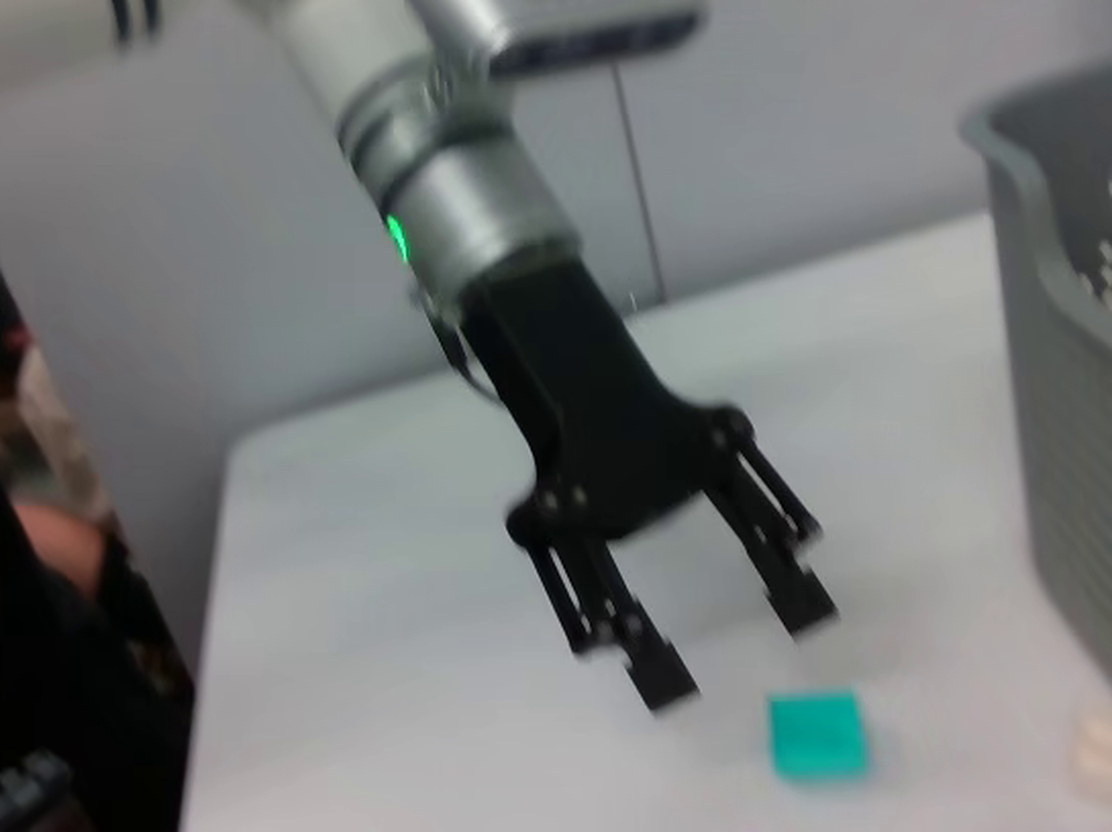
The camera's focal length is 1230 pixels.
**Question:** How far should the jaws open to grab the teal block @ (817, 733)? A rough figure will do. Tell me briefly.
**Answer:** 3 centimetres

**Question:** How far away from the viewer does the teal block @ (817, 733) sit? A rough figure will do. Tell me briefly.
**Answer:** Roughly 44 centimetres.

